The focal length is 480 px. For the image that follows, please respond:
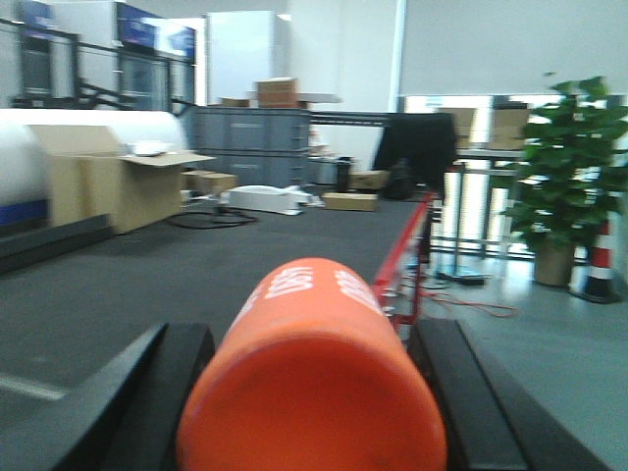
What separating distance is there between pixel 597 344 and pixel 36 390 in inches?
99.95

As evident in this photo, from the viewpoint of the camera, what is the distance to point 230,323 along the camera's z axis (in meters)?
0.922

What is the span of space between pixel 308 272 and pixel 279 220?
1.654 m

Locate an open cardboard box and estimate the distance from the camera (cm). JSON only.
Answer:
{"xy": [109, 187], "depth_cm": 145.9}

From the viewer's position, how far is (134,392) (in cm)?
9.3

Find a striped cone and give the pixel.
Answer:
(599,257)

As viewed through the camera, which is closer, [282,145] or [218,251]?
[218,251]

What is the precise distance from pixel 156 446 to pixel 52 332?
0.918m

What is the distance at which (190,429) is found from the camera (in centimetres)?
8.5

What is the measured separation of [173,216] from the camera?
179.8 cm

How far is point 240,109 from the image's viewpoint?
228.3 centimetres

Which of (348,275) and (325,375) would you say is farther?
(348,275)

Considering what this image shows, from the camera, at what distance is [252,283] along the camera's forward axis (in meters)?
1.145

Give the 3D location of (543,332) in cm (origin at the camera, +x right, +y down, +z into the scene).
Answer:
(122.8, 60.5, 251.7)

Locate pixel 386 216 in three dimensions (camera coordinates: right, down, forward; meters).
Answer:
(0.324, 0.009, 1.905)

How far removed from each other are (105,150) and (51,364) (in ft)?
3.678

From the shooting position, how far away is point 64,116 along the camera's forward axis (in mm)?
1747

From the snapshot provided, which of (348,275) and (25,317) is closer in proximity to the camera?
(348,275)

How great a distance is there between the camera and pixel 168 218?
1.770m
